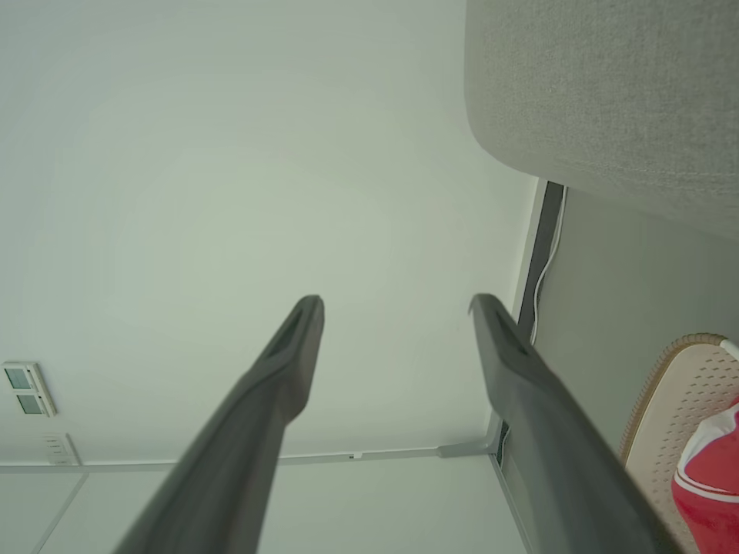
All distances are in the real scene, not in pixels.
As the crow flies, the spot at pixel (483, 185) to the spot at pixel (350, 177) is 294mm.
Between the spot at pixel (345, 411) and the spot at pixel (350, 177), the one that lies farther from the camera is the spot at pixel (345, 411).
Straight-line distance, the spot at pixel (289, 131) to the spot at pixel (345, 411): 757mm.
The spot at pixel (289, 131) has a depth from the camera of 732mm.
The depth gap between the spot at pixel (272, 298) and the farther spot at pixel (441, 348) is 137mm.
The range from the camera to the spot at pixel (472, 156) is 798mm.
